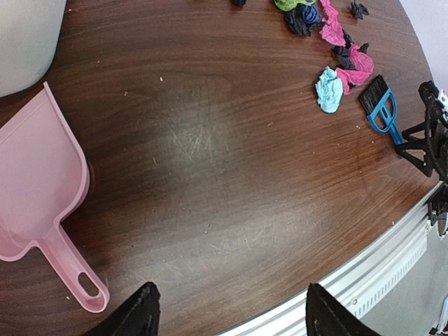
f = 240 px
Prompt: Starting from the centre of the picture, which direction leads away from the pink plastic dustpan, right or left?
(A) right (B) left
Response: (A)

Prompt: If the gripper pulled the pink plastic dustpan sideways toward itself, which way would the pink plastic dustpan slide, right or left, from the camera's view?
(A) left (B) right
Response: (B)

